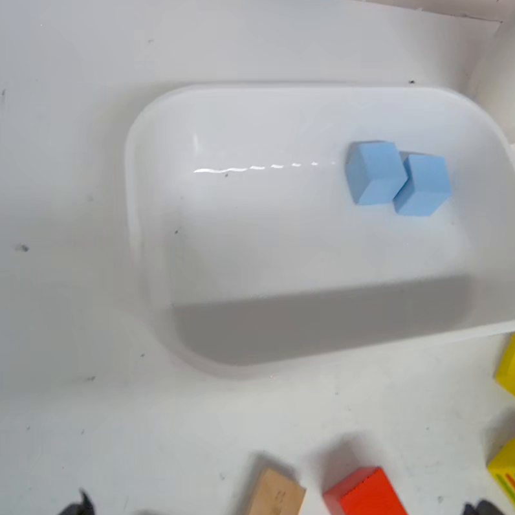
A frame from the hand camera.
> Based on real dimensions, which is larger, the white tray located at (281, 273) or the blue building block located at (376, 171)?
white tray
> Imagine someone sliding the white tray located at (281, 273) over to the blue building block located at (376, 171). Right or left, in the image?
right
> To reach the white tray located at (281, 273), which vertical direction in the picture must the blue building block located at (376, 171) travel?
down
